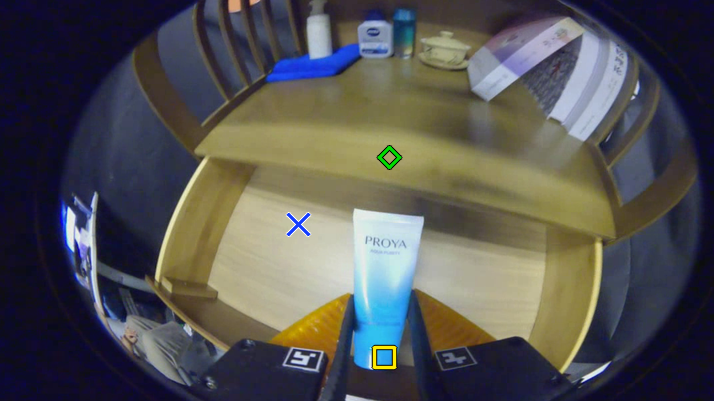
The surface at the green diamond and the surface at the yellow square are 17.5cm apart.
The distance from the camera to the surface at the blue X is 28.5cm.
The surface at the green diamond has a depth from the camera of 17.5cm.
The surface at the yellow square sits 10.2cm from the camera.
